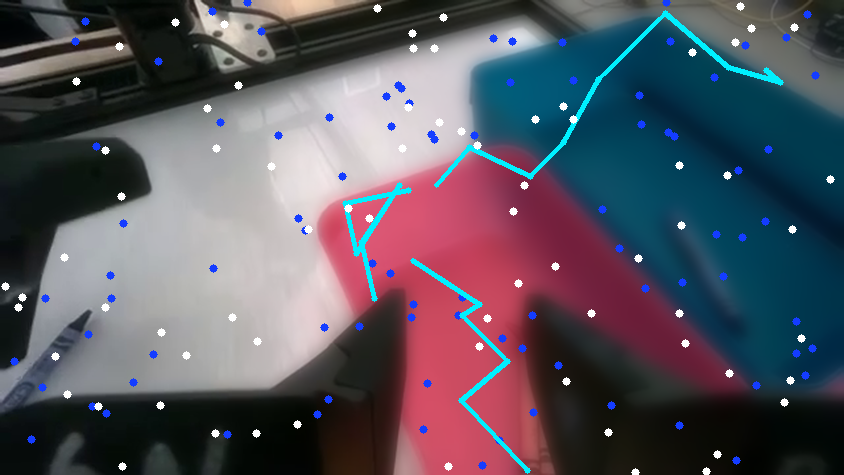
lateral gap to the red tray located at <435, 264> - 5 millimetres left
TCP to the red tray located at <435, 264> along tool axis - 163 millimetres
